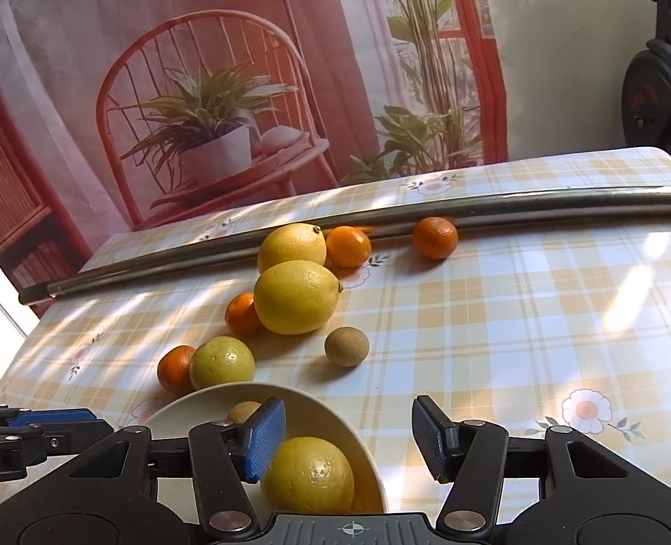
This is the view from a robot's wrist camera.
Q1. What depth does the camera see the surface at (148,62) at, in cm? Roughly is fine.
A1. 58 centimeters

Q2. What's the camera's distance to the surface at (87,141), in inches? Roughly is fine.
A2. 24 inches

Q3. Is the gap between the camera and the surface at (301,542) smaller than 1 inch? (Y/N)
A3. N

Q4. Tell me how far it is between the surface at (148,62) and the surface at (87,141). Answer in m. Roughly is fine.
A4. 0.18 meters

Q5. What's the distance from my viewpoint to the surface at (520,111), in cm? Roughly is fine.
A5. 118 centimeters

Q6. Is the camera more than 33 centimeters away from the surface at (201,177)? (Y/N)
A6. Y

